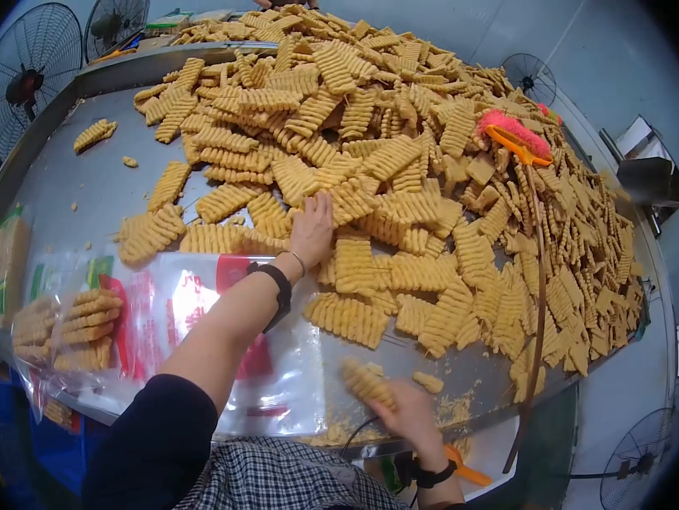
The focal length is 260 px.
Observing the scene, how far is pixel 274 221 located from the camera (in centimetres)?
52.8

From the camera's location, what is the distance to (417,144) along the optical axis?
0.644m

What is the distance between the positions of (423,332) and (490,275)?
10.35 inches

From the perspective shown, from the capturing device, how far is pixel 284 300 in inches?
14.39

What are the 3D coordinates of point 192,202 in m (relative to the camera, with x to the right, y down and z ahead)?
(-0.344, -0.124, 0.536)

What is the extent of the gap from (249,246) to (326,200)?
16.9 cm

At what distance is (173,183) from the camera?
52.2 cm

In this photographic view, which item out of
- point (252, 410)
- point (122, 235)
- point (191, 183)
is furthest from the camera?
point (191, 183)

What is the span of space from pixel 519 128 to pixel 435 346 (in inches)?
27.18

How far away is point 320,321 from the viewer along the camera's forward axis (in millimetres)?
480

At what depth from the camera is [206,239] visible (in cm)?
49.2

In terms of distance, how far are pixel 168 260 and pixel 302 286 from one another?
282 millimetres

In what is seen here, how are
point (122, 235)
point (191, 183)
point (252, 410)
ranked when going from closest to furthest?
point (252, 410)
point (122, 235)
point (191, 183)

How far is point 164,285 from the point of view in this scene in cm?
43.1

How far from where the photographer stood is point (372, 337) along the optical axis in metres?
0.490

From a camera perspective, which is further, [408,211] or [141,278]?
[408,211]

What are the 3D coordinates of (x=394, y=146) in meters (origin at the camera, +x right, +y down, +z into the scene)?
(0.148, -0.287, 0.643)

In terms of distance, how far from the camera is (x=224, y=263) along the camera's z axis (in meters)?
0.458

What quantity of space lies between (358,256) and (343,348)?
18.9 cm

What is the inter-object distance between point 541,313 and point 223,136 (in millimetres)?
920

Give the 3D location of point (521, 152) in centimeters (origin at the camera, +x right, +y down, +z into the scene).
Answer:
(57.8, -32.0, 63.0)

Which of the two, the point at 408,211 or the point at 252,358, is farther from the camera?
the point at 408,211

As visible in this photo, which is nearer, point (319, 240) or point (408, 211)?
point (319, 240)
